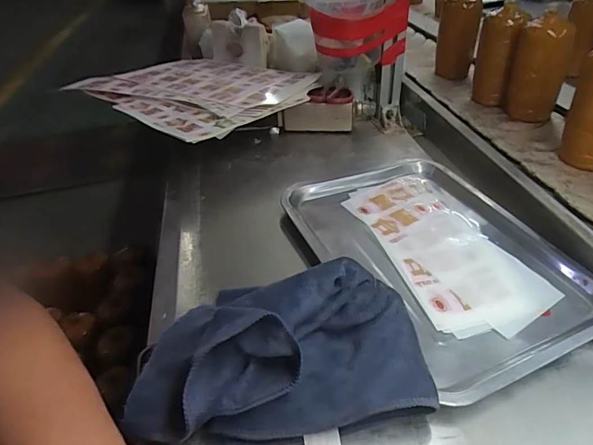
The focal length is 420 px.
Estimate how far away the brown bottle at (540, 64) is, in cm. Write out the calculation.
Endpoints: (554, 6), (523, 122)
Real size ~ 21.4 cm
Size in the image = sqrt((554 - 523)**2 + (122 - 6)**2) = 120 px
Distance from the camera = focal length * real size / size in the image = 420 * 21.4 / 120 = 74.9 cm
